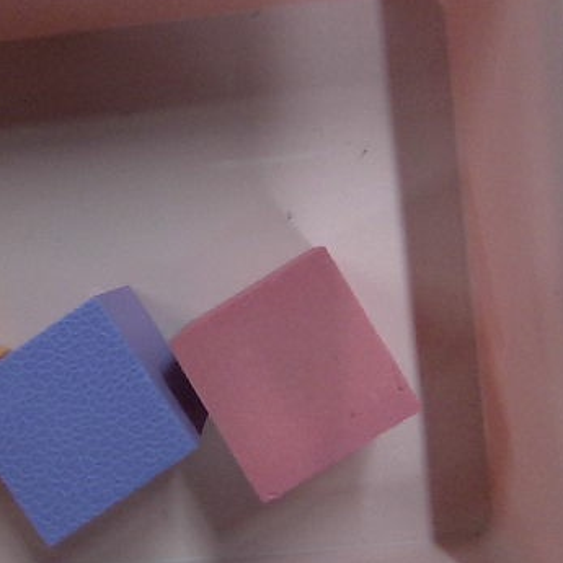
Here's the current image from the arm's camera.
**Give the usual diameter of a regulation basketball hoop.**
18 inches (about 46 cm)

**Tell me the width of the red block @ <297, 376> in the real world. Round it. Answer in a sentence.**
To grasp the red block @ <297, 376>, the gripper must open about 6 centimetres.

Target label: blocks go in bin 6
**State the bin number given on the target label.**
The blocks go in bin 6.

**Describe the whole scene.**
A blue block with a textured surface and a smooth pinkish-red block sit next to each other on a pale surface. Pinkish walls rise along the top and right, like the sides of a bin. A bit of something yellowish-orange peeks in at the left edge.

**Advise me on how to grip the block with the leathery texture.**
Grip it by two opposite side faces, taking care not to bump the block beside it.

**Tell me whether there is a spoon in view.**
No, there is no spoon in view.

